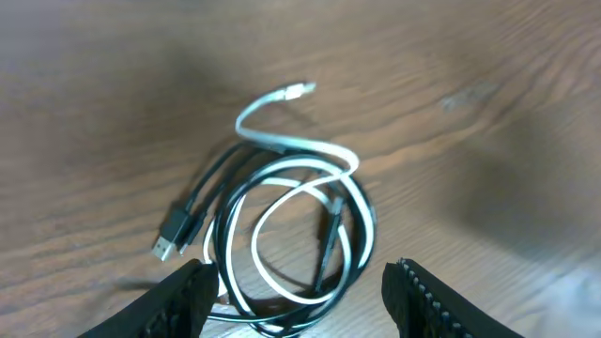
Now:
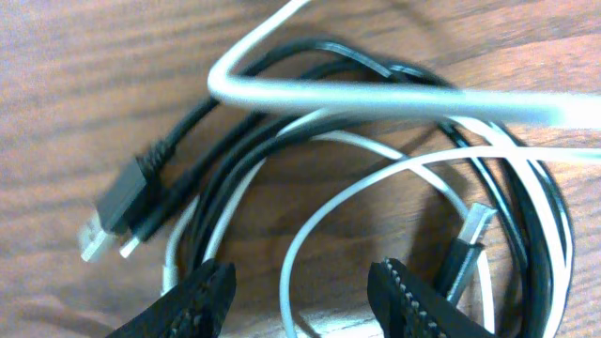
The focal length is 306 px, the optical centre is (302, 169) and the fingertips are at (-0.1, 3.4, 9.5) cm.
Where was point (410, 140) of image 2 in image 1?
[302, 177]
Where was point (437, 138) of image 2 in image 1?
[313, 175]
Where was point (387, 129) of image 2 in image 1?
[291, 173]
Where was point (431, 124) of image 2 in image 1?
[310, 169]
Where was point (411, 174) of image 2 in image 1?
[304, 192]
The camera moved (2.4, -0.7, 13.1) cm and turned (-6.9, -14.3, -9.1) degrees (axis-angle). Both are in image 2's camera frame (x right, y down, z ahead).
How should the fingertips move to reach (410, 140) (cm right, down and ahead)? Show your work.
Match in image 1: (302, 177)
Lens distortion: small
Without the rotation = (302, 177) rotated by (6.9, 14.3, 9.1) degrees = (382, 146)
Disparity in x = 382 - 410 = -28 px
Pixels from centre = 382 - 302 = 80 px
Depth = (focal length * move right - pixels from centre * move ahead) / disparity = (306 * 2.4 - 80 * 13.1) / (-28) = (734.4 - 1048) / (-28) = -313.6 / (-28) = 11.2 cm
Right of the camera = (x - centre x) * depth / focal length = (410 - 302) * 11.2 / 306 = 4.0 cm
Down from the camera = (y - centre y) * depth / focal length = (140 - 169) * 11.2 / 306 = -1.1 cm
From the fingertips = (right, down, depth) - fingertips = (4.0, -1.1, 11.2) - (-0.1, 3.4, 9.5) = (4.1, -4.5, 1.7) cm
If I closed now, would that point be between the fingertips? no
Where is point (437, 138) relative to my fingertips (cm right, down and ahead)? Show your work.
Match in image 1: (313, 175)
Lens distortion: small
Without the rotation = (313, 175) rotated by (6.9, 14.3, 9.1) degrees = (394, 146)
Disparity in x = 394 - 437 = -43 px
Pixels from centre = 394 - 302 = 92 px
Depth = (focal length * move right - pixels from centre * move ahead) / disparity = (306 * 2.4 - 92 * 13.1) / (-43) = (734.4 - 1205.2) / (-43) = -470.8 / (-43) = 10.9 cm
Right of the camera = (x - centre x) * depth / focal length = (437 - 302) * 10.9 / 306 = 4.8 cm
Down from the camera = (y - centre y) * depth / focal length = (138 - 169) * 10.9 / 306 = -1.1 cm
From the fingertips = (right, down, depth) - fingertips = (4.8, -1.1, 10.9) - (-0.1, 3.4, 9.5) = (4.9, -4.5, 1.4) cm
If I closed now, would that point be between the fingertips? no
